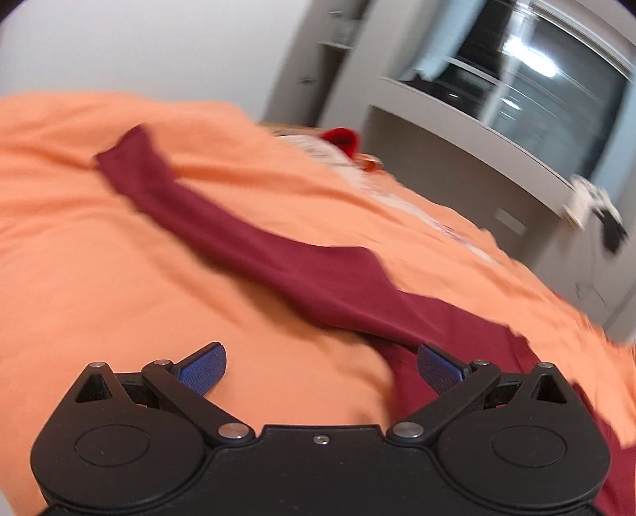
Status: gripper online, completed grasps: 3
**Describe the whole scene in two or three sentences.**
A dark red piece of clothing lies across a rumpled orange bed cover, with a long sleeve-like part stretching toward the upper left. Behind the bed are pale walls and a window with dark glass, and a few blurry items sit in the background. The black jaws of a gripper with blue pads are visible along the bottom.

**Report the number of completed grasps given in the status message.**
3 grasps

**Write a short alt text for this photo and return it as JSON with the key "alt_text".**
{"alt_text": "A dark red garment with one sleeve stretched out on an orange bed cover, with a black robot gripper in the foreground."}

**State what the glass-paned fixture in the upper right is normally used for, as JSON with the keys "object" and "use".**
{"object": "window", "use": "letting in light and air"}

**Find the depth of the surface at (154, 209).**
24.6 centimeters or so.

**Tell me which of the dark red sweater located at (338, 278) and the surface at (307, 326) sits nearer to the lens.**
The surface at (307, 326).

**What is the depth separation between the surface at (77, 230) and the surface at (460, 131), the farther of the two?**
Depth difference is 123.9 centimeters.

